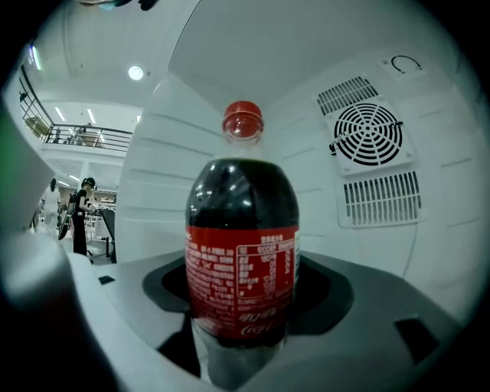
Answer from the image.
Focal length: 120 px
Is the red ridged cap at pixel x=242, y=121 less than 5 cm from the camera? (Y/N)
N
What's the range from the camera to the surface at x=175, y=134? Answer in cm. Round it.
Approximately 13 cm.
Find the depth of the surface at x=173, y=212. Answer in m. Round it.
Close to 0.12 m.
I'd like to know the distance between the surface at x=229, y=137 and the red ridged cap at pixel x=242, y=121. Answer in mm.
Straight line: 18 mm.
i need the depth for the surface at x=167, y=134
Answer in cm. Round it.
It's about 12 cm away.
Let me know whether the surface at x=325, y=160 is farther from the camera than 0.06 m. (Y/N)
Y
